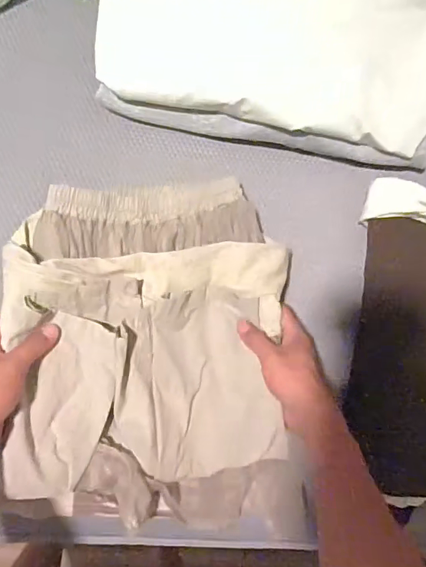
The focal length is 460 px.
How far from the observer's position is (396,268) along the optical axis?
1.959 feet

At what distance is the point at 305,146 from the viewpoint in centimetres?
57.8

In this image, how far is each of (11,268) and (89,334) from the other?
10.7cm

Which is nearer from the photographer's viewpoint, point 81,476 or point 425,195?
point 81,476

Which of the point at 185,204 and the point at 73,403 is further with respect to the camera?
the point at 185,204

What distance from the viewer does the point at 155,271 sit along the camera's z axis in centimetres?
53.4

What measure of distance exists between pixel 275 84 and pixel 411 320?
34.1 cm

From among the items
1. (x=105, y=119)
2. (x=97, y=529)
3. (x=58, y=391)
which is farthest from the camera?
(x=105, y=119)

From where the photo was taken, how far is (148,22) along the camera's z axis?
1.783 feet

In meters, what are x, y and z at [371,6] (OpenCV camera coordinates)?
(0.186, -0.326, 0.526)

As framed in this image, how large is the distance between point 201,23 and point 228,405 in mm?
464

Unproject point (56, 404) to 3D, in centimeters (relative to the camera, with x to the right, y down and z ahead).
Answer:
(-16.9, 13.0, 49.1)

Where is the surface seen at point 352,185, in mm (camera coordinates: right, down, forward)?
(183, -130, 603)

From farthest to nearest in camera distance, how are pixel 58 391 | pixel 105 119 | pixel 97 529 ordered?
pixel 105 119
pixel 97 529
pixel 58 391

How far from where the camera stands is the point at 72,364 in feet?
1.640

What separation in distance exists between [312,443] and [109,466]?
223 mm

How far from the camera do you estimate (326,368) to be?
606mm

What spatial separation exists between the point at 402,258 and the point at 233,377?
0.266 meters

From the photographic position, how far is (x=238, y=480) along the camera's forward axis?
1.867 feet

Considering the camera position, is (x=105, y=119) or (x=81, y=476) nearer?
(x=81, y=476)

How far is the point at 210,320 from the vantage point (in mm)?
545

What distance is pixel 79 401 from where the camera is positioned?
49.9 cm

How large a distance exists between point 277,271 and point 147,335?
168mm
